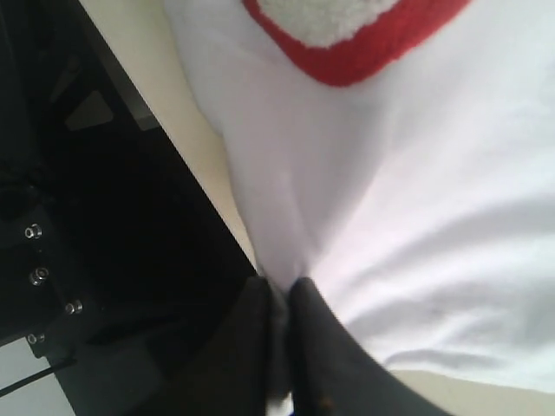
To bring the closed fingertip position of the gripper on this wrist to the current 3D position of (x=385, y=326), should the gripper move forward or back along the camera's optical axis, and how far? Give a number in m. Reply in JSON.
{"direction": "forward", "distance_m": 0.081}

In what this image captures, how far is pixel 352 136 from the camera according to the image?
185 millimetres

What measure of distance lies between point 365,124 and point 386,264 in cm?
6.4

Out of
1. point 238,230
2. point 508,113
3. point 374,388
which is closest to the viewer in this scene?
point 374,388

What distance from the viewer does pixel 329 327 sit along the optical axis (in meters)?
0.09

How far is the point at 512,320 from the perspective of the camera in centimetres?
20.8

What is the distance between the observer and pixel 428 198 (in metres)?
0.19

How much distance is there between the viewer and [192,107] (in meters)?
0.24

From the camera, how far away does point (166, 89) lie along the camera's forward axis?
250 mm

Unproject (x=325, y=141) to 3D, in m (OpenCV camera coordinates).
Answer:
(0.021, -0.021, 0.186)

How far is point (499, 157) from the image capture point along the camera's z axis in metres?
0.19

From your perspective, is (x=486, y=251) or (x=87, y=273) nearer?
(x=486, y=251)

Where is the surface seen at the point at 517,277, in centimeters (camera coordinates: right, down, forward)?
(11.3, 4.1, 20.3)

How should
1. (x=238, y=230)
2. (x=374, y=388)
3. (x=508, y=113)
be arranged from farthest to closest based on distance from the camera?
1. (x=238, y=230)
2. (x=508, y=113)
3. (x=374, y=388)

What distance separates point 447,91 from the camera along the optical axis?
0.18 metres

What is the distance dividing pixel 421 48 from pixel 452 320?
12.8cm

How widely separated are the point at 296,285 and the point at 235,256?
150mm

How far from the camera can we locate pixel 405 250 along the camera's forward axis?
19.5 cm

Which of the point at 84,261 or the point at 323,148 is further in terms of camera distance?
the point at 84,261

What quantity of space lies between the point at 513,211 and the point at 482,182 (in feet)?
0.07

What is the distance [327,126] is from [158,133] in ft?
0.42

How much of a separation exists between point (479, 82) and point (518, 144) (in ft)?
0.11

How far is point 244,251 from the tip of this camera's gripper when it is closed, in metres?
0.12

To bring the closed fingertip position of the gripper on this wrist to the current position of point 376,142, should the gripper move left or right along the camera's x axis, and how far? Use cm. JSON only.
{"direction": "right", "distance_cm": 4.1}

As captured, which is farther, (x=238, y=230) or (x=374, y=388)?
(x=238, y=230)

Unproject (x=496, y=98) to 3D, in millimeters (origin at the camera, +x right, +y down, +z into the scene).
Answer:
(93, -39, 183)

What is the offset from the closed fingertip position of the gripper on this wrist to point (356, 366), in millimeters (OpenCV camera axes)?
(12, -3, -45)
